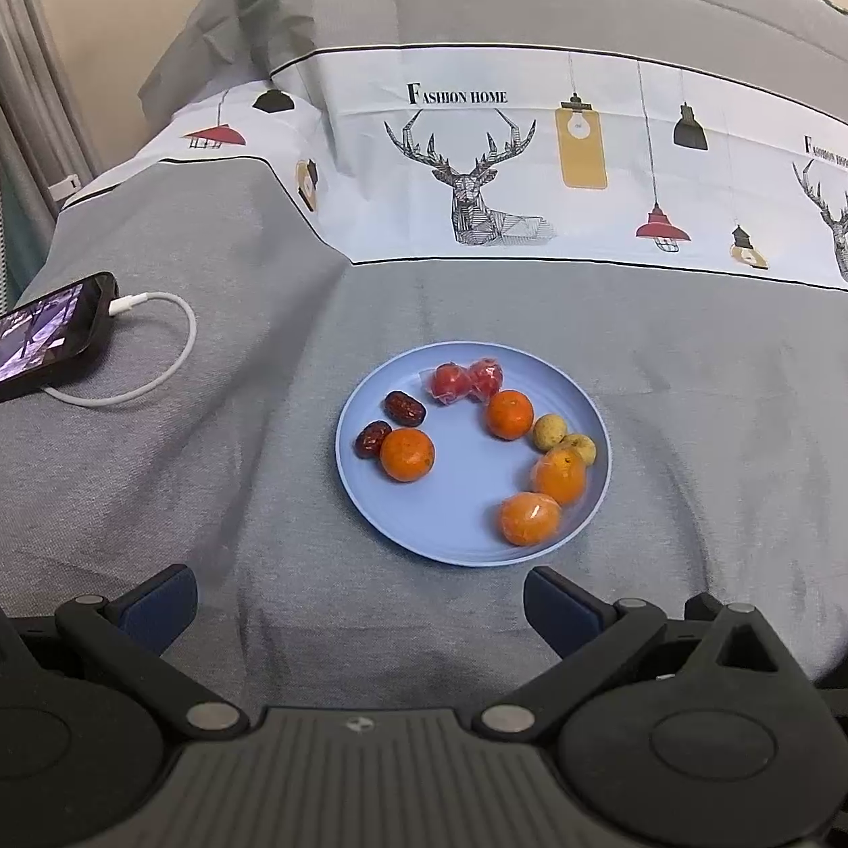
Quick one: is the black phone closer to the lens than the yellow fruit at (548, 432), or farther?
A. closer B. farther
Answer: A
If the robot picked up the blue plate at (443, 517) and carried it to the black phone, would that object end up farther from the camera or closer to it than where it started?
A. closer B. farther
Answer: A
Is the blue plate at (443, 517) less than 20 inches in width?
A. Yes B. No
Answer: A
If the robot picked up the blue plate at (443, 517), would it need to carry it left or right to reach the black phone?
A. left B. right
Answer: A
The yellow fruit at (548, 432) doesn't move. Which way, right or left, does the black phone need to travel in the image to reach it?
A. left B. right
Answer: B
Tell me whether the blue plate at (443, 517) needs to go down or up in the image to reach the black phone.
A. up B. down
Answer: A
